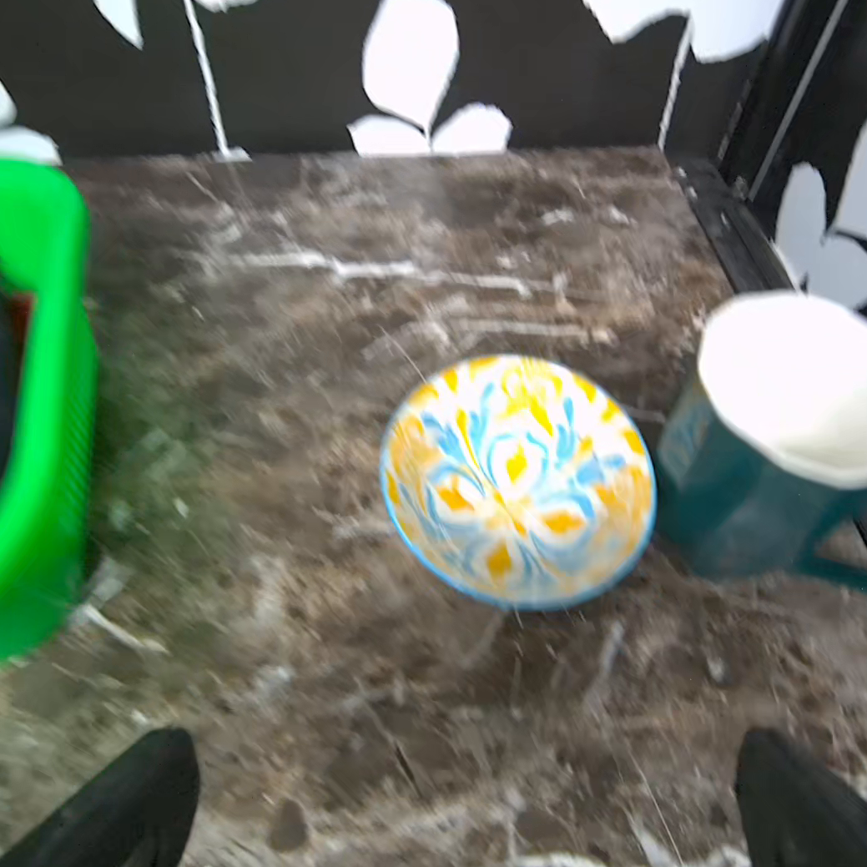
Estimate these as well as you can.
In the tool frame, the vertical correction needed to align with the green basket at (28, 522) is 24 mm down.
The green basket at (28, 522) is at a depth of 190 mm.
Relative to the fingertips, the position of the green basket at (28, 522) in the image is higher.
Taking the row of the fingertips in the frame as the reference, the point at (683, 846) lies below it.
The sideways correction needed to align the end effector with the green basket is 146 mm left.
